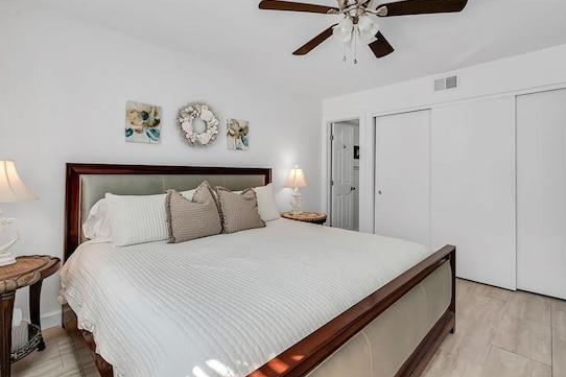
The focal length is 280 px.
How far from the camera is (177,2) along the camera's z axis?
80.4 inches

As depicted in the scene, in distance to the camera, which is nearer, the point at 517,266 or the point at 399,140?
the point at 517,266

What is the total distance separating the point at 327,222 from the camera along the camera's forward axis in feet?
15.0

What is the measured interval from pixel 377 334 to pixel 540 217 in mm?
2607

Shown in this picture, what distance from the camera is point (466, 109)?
3.08m

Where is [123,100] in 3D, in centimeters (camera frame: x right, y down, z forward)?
(-136, -75, 248)

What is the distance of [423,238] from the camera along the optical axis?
349 cm

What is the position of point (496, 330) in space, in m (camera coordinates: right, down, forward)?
(1.61, 1.07, 2.07)

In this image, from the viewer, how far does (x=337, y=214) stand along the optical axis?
4.70 m

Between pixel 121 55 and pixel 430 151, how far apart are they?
3.37 metres

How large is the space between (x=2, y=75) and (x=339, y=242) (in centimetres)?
258

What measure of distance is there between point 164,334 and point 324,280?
0.69m

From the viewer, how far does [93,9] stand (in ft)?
7.06

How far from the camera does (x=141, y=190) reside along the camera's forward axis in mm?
2479

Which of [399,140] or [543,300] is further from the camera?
[399,140]

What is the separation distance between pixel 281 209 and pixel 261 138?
3.25 ft

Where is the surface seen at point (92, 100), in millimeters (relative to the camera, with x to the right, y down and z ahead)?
(-1520, -699, 2330)

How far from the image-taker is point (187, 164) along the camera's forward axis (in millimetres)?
2903

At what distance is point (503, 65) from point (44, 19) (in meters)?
4.03

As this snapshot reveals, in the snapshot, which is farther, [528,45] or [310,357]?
[528,45]

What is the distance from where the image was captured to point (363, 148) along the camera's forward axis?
3997 mm

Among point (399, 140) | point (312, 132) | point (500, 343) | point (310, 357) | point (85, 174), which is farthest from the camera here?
point (312, 132)

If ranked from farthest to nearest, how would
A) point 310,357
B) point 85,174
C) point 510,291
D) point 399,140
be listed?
point 399,140 → point 510,291 → point 85,174 → point 310,357
